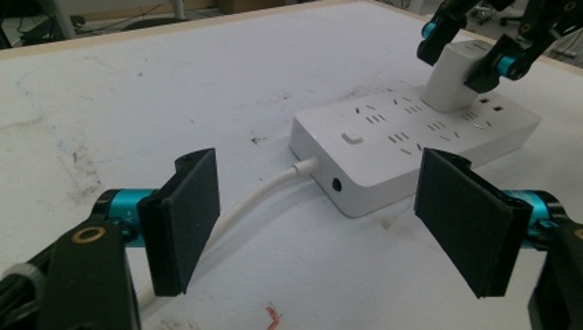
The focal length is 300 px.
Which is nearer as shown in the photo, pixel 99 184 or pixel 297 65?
pixel 99 184

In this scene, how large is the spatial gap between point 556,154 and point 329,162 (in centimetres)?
23.7

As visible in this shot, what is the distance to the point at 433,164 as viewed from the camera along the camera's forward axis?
9.7 centimetres

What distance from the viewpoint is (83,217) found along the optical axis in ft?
0.566

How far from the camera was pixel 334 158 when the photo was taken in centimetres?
18.9

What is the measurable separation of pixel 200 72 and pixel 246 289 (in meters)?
0.246

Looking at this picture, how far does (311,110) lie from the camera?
0.748 feet

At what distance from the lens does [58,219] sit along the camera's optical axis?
0.170 m

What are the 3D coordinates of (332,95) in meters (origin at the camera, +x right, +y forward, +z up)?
(0.042, 0.311, 0.073)

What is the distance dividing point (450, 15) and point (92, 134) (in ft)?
1.029

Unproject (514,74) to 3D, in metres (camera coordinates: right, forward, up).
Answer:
(0.161, 0.214, 0.065)

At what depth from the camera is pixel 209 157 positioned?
0.101m

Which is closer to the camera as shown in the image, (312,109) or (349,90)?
(312,109)

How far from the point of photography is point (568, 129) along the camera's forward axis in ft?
1.026

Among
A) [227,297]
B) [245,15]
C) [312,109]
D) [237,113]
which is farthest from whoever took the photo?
[245,15]

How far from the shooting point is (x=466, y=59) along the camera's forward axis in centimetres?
22.1

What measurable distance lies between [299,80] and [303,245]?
207 millimetres
